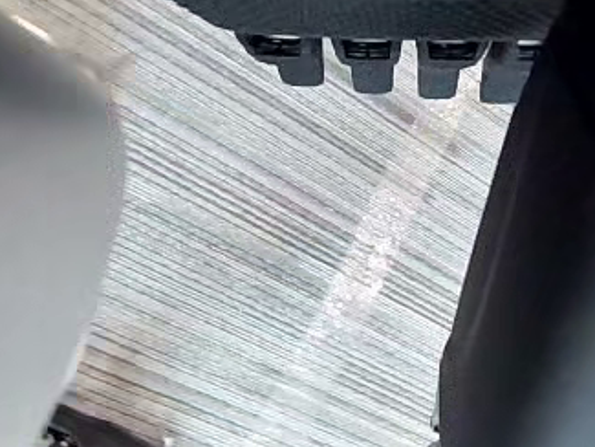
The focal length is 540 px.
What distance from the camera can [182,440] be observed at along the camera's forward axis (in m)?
0.574

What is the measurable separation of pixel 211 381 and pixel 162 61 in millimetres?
308

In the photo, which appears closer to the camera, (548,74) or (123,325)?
(548,74)

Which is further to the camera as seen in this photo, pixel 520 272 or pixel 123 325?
pixel 123 325

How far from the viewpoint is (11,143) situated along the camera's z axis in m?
0.168

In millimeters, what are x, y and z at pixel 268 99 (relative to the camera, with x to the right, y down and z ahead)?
(-29, -125, 560)

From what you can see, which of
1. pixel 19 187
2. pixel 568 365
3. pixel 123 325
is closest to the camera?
pixel 568 365

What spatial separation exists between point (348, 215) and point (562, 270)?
0.536 meters

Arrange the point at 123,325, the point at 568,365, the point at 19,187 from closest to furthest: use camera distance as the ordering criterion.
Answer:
the point at 568,365, the point at 19,187, the point at 123,325

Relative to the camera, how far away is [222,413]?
1.895ft

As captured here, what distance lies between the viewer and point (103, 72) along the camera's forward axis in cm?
53.7

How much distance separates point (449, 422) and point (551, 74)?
0.044m

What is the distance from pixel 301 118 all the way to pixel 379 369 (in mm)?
280

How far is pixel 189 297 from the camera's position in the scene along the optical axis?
1.853ft

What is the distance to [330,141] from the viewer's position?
22.52 inches

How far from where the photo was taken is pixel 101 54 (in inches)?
21.05

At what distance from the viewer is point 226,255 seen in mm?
566

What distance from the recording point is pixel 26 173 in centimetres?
17.4

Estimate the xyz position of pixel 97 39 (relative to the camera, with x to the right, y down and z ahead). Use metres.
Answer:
(-0.176, -0.168, 0.534)

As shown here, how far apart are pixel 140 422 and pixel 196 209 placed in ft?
0.656

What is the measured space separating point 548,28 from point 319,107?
0.523m

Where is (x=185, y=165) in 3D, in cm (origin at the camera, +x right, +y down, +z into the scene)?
(-10.2, -5.6, 55.4)
